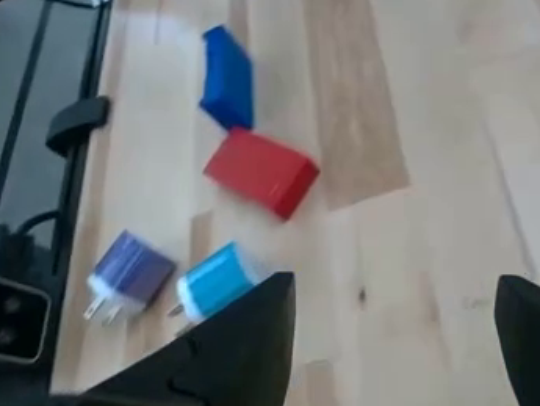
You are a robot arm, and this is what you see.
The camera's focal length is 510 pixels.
pixel column 82, row 126 distance to camera: 41 cm
depth of pixel column 421, row 39: 28 cm
pixel column 262, row 392 z-depth: 8 cm
pixel column 166, row 68 camera distance: 40 cm
3D distance between pixel column 421, row 39 and pixel column 443, row 359: 18 cm
pixel column 443, row 359 distance from lens: 20 cm
pixel column 398, row 33 range from camera: 30 cm
true distance pixel column 165, row 256 to pixel column 398, row 33: 19 cm
